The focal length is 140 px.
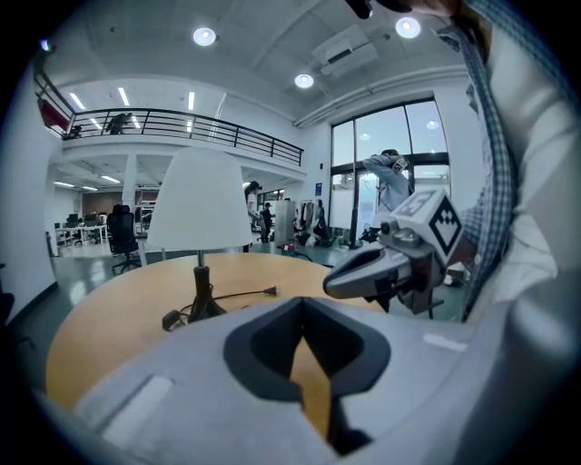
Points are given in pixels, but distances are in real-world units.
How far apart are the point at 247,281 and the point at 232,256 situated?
319 mm

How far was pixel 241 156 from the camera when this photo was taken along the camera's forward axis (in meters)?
3.282

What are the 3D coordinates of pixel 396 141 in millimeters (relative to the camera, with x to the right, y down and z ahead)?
(2544, -2278, 2579)

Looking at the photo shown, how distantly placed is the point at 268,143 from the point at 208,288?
15.592 feet

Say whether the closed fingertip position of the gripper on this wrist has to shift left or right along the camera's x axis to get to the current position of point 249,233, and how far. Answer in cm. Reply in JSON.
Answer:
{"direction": "left", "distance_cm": 9.1}

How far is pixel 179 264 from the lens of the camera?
0.518 metres

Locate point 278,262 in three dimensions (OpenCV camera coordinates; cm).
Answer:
(-8.6, 15.8, 70.0)

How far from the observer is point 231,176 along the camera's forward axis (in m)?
0.217

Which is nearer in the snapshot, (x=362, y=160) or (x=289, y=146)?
(x=362, y=160)

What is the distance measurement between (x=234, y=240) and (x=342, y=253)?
138.07 inches

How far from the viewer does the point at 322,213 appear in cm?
415.9

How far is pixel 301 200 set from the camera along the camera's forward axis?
494.4 cm

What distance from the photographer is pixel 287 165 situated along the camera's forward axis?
4.218 meters

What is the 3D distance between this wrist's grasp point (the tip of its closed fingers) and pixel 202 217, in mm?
174

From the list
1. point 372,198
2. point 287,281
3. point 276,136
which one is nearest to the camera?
point 287,281

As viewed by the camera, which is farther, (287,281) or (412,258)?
(287,281)

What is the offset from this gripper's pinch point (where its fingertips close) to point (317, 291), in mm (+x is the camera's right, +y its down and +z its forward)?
(66, 146, 316)

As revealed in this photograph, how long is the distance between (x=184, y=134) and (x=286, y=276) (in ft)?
14.000

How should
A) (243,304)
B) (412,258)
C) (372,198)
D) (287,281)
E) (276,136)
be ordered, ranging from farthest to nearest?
(276,136)
(372,198)
(287,281)
(243,304)
(412,258)

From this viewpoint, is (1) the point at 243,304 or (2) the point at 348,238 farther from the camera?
(2) the point at 348,238

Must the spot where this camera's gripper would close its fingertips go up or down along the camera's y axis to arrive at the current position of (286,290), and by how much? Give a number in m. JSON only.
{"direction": "down", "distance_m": 0.139}

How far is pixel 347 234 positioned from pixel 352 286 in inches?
160.67

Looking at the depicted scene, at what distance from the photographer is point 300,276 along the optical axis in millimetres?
540

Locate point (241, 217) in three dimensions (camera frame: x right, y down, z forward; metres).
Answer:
(-0.092, -0.025, 0.228)

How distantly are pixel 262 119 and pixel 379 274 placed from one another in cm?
520.5

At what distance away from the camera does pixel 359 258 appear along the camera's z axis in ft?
0.635

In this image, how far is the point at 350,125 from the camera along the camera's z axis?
3466mm
